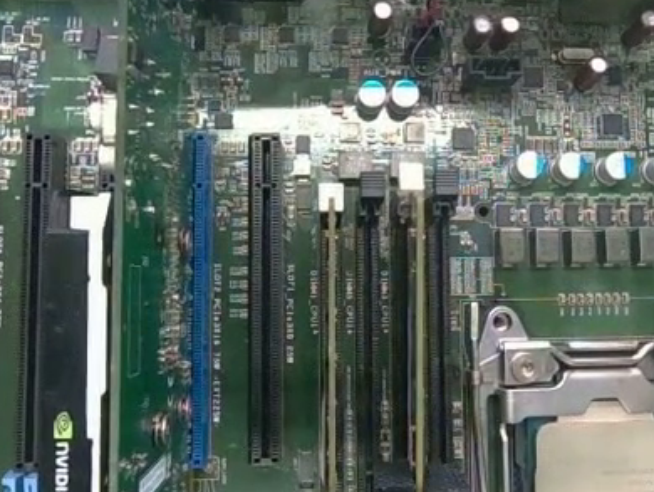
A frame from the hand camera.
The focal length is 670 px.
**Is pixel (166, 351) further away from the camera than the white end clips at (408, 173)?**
no

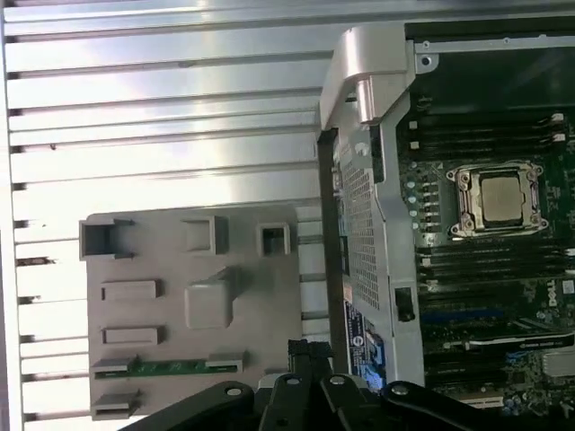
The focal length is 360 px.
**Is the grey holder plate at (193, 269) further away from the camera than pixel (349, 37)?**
yes

